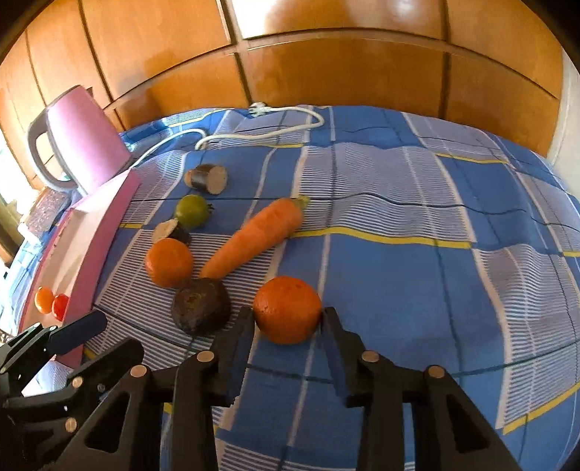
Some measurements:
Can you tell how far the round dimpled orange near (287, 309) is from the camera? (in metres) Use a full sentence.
In this image, the depth of the round dimpled orange near (287, 309) is roughly 0.106 metres.

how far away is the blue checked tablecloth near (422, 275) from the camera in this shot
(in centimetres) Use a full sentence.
In this image, the depth of the blue checked tablecloth near (422, 275) is roughly 14.2 centimetres.

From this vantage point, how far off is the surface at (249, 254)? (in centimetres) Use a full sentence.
From the lens, the surface at (249, 254) is about 16.2 centimetres away.

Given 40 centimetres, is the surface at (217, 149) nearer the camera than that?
yes

